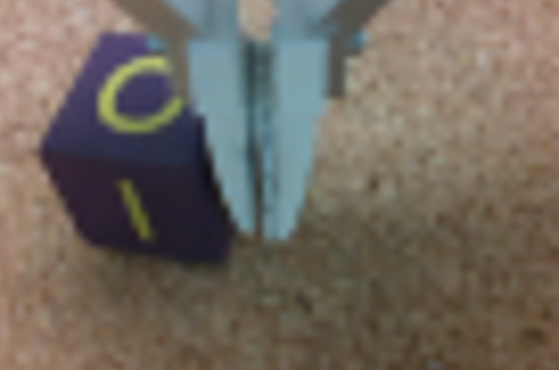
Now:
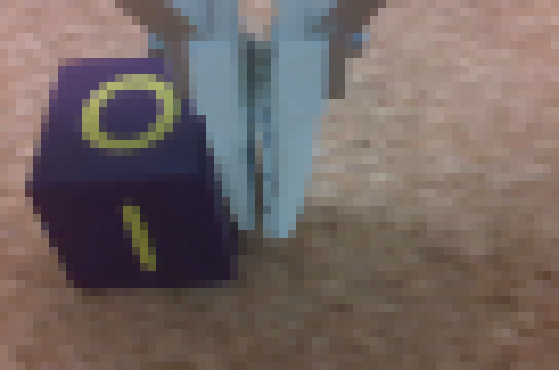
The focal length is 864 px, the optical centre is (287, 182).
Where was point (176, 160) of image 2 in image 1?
moved
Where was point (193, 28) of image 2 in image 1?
moved
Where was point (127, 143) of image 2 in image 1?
moved
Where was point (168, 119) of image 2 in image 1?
moved
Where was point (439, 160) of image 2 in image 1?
hidden
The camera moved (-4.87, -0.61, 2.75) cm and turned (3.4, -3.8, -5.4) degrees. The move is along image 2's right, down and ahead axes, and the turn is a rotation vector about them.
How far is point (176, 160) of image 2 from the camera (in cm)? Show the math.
Match in image 1: it moved, so can't triangulate
Depth by eye ≈ 16.7 cm
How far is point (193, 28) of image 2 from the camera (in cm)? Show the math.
Match in image 1: it moved, so can't triangulate
Depth by eye ≈ 14.5 cm
